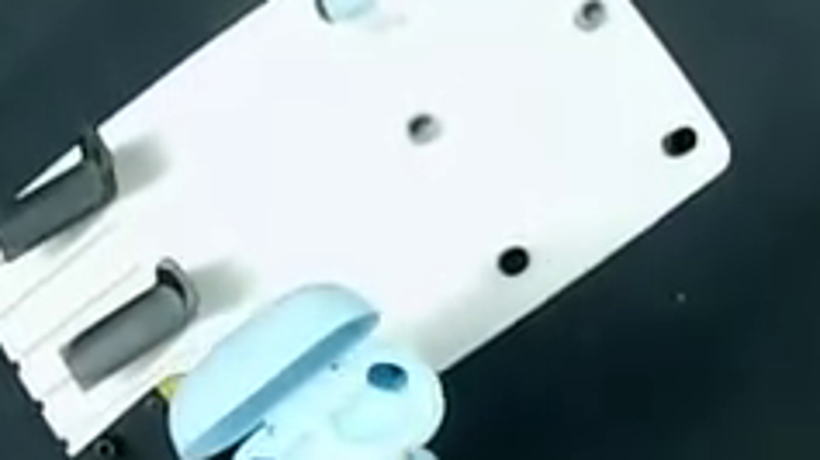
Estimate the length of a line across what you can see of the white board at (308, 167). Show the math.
Real span: about 15.8 cm
Edges: (217, 38), (446, 364)
Span in the image = sqrt((446 - 217)^2 + (364 - 38)^2) = 398 px
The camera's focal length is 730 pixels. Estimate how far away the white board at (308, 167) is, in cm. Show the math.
Depth = focal length * real span / span in the image = 730 * 15.8 / 398 = 29.0 cm
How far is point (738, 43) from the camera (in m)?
0.275
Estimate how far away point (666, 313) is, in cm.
27.8
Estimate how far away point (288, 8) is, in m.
0.279
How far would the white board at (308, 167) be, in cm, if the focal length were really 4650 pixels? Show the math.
Depth = focal length * real span / span in the image = 4650 * 15.8 / 398 = 184.6 cm
